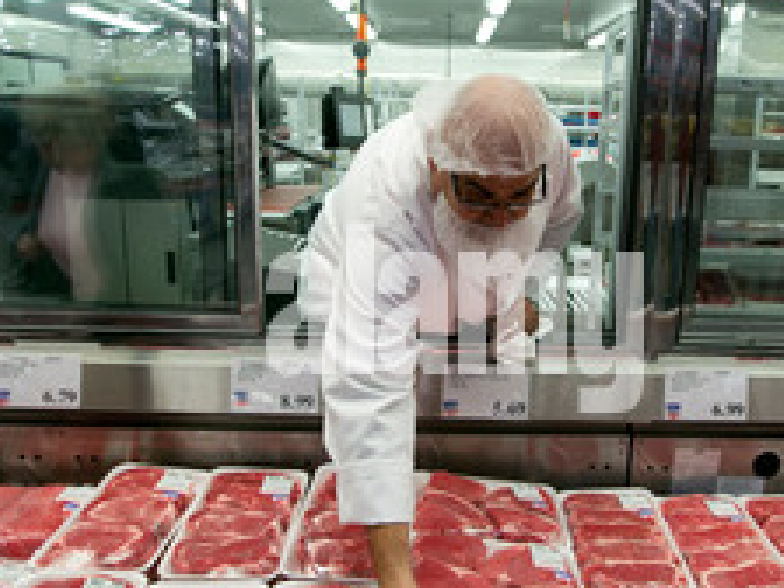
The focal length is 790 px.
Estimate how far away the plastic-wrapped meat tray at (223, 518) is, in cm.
183.1
